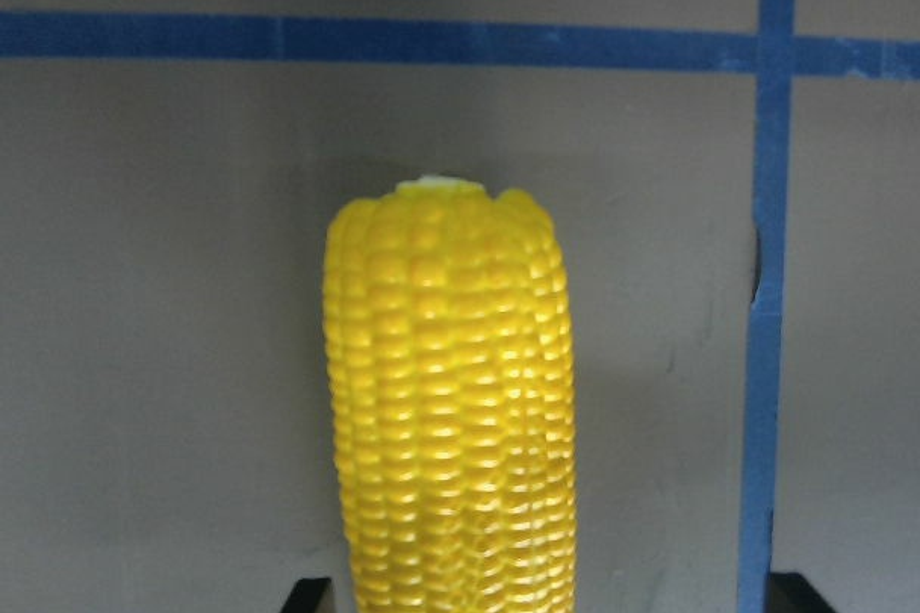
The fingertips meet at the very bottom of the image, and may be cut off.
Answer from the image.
Vertical direction from the gripper axis to the corn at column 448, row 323 in wrist view:
Up.
the corn left or right of hand:
Left.
